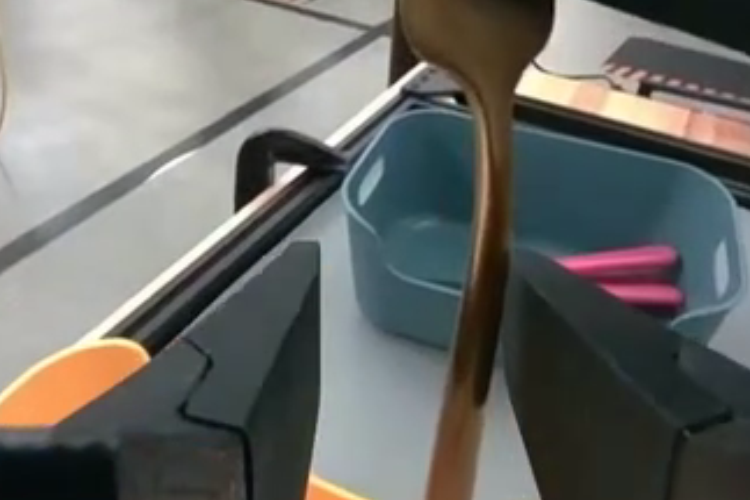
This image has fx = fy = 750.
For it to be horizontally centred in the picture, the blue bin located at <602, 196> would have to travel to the left.
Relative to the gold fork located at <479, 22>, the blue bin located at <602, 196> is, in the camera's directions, 15 cm right, 5 cm down and 38 cm forward.
